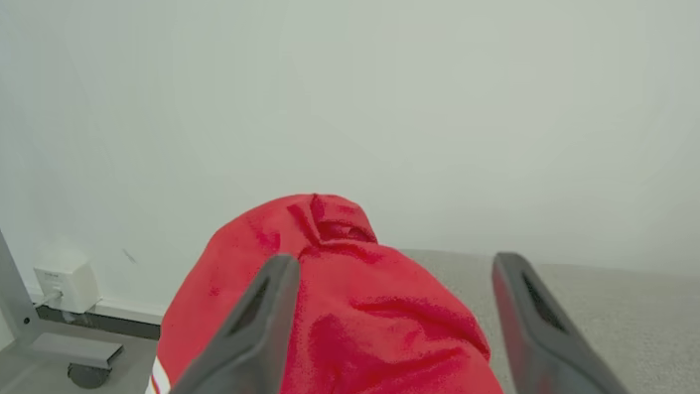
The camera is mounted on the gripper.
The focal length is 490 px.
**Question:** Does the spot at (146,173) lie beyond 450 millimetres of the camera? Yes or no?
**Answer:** yes

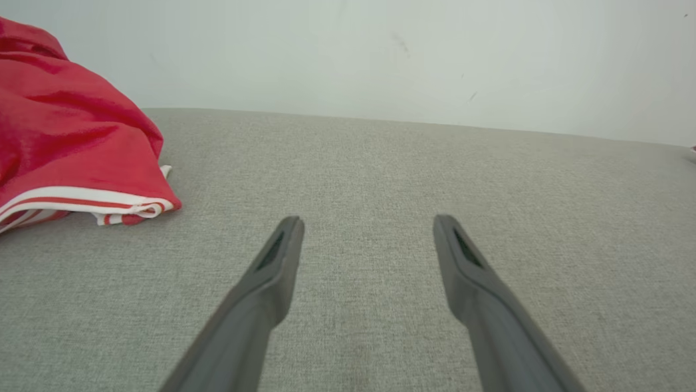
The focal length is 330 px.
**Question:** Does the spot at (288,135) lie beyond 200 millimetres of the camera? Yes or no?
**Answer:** yes

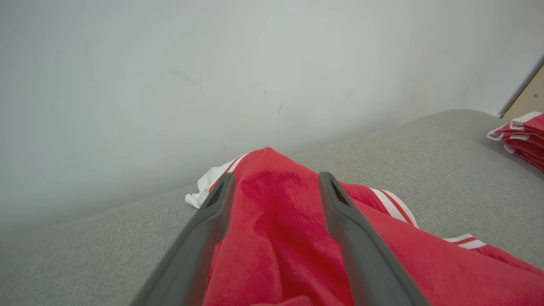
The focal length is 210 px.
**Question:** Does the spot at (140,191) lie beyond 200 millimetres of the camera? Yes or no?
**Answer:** yes

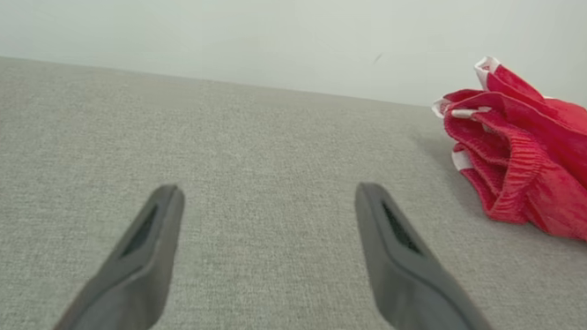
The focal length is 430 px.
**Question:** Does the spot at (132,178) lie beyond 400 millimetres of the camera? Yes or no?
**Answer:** no

